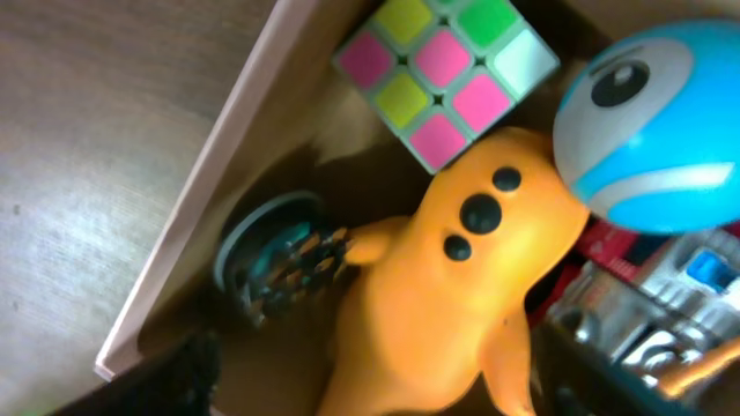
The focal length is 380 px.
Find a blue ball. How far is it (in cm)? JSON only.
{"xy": [649, 117], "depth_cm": 9.3}
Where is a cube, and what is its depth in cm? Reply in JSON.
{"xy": [445, 59], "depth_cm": 13.1}
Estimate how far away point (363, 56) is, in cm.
13.4
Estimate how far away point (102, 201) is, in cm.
22.5
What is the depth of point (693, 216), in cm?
9.9
